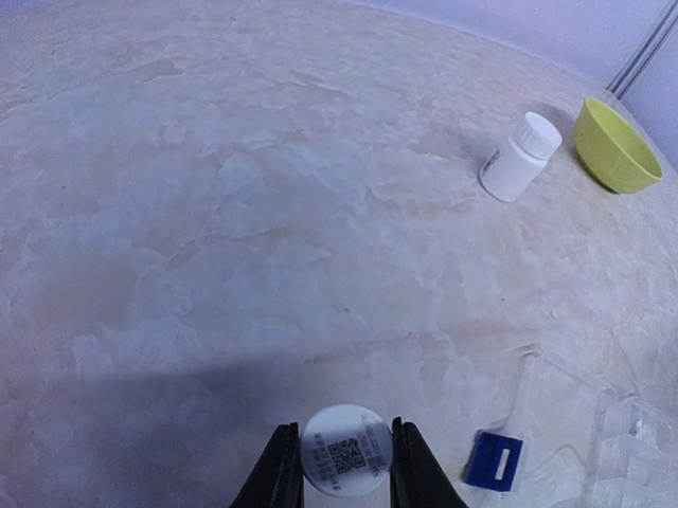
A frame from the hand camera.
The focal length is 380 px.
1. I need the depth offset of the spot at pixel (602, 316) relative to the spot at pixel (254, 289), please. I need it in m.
0.050m.
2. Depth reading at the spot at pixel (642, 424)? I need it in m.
0.168m.
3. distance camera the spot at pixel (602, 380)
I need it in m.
0.179m.
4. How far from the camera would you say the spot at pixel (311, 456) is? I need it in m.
0.082m.
